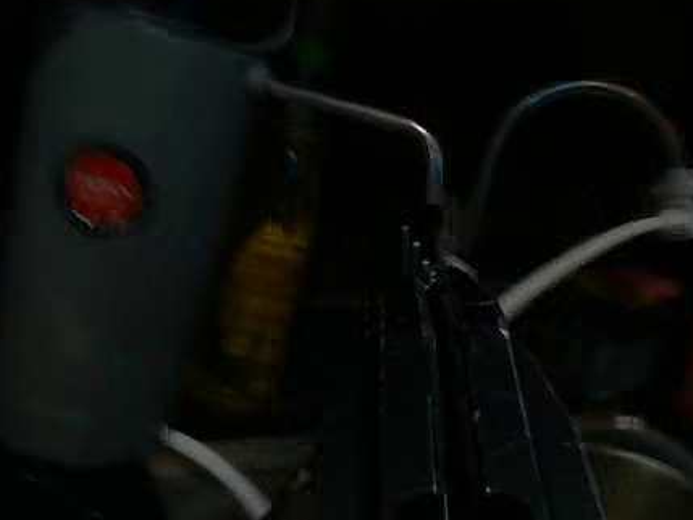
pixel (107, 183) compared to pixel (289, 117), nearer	pixel (107, 183)
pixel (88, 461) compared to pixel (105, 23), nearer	pixel (105, 23)
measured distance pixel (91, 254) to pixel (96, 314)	3.3 centimetres
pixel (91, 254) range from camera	33.4 centimetres
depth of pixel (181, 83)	31.7 centimetres
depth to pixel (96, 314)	34.6 centimetres
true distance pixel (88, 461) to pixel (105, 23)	23.2 centimetres
